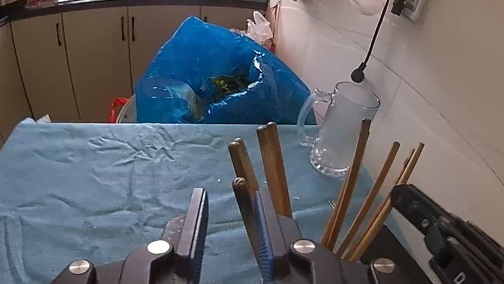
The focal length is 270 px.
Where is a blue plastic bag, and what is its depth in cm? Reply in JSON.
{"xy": [209, 73], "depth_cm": 74.6}
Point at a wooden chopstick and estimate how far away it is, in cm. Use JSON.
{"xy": [388, 163], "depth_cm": 19.8}
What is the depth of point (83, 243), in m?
0.280
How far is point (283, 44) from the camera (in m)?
1.098
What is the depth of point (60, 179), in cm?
34.9
